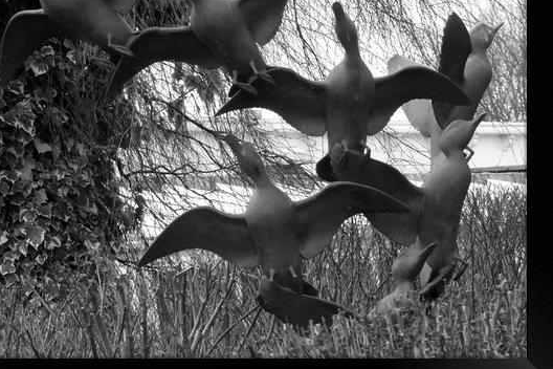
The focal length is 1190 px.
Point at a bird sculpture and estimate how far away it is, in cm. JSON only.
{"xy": [269, 224], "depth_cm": 373.0}
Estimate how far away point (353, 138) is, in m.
3.840
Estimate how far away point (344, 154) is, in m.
3.803
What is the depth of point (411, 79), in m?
3.833
